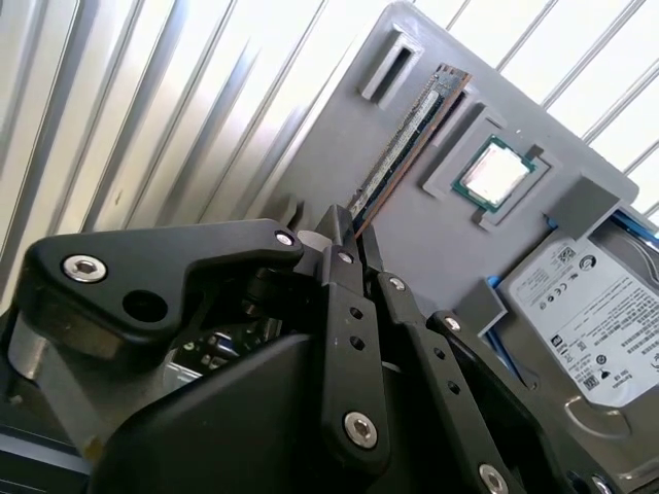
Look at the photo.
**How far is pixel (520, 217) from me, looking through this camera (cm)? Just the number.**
27.2

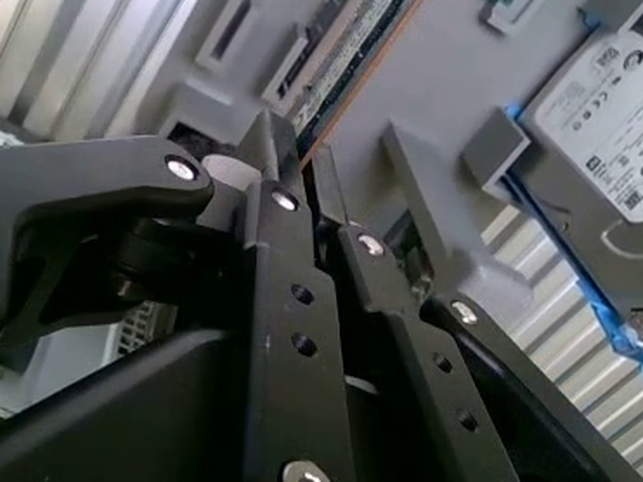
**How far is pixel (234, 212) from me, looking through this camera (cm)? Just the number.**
11.4

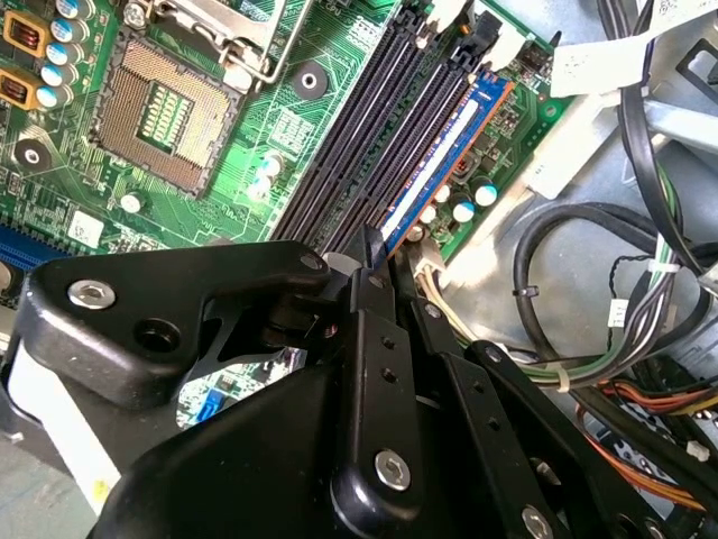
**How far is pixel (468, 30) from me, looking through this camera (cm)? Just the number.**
13.2

